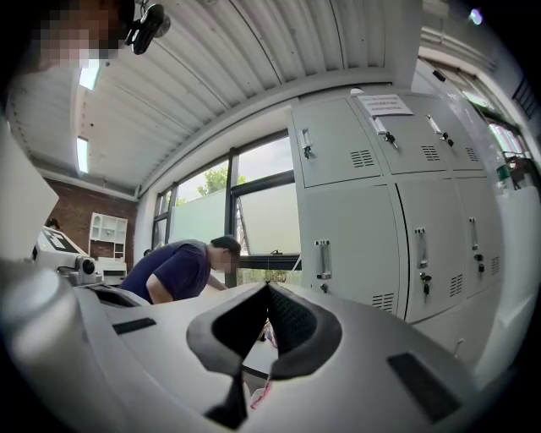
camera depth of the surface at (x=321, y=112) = 1.4 feet
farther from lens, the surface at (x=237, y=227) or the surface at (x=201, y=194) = the surface at (x=201, y=194)
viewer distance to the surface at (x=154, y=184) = 7.6 feet
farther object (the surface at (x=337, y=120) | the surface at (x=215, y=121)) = the surface at (x=215, y=121)
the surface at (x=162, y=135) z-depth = 4.8 feet
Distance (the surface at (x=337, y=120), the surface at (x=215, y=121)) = 5.4 feet
